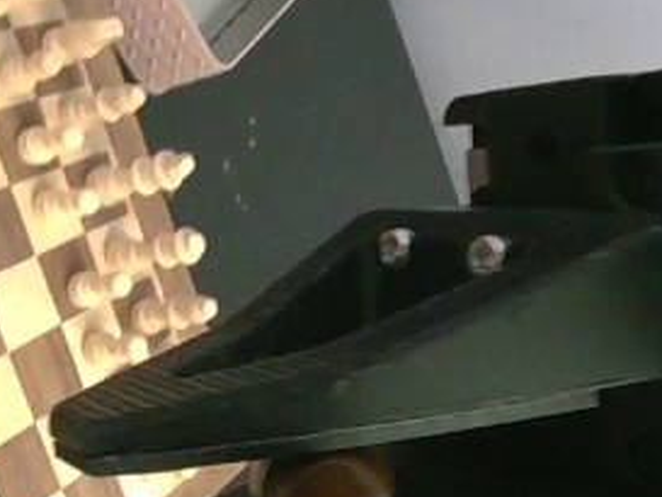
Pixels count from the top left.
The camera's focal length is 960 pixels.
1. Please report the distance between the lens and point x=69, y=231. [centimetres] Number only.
41.0
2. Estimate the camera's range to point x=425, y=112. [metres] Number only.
0.750
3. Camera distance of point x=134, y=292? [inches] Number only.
17.2
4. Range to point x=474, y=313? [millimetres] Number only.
114
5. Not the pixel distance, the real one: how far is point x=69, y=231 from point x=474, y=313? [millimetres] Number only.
323
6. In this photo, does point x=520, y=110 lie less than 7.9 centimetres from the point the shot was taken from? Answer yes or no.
No
